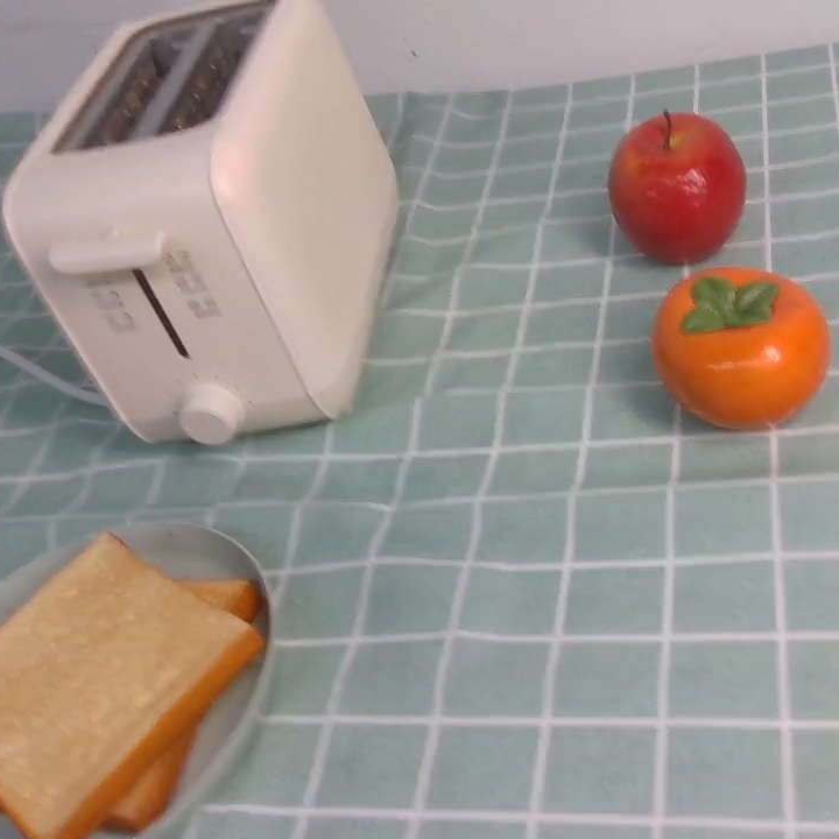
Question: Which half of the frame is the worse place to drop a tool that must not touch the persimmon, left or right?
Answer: right

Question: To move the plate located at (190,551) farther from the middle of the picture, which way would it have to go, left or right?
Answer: left

